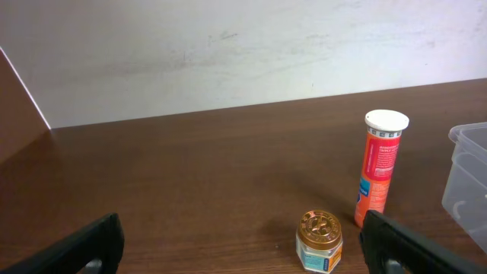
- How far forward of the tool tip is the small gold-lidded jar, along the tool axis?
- 0.081 m
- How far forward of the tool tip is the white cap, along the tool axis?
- 0.133 m
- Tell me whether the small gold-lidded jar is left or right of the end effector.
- Right
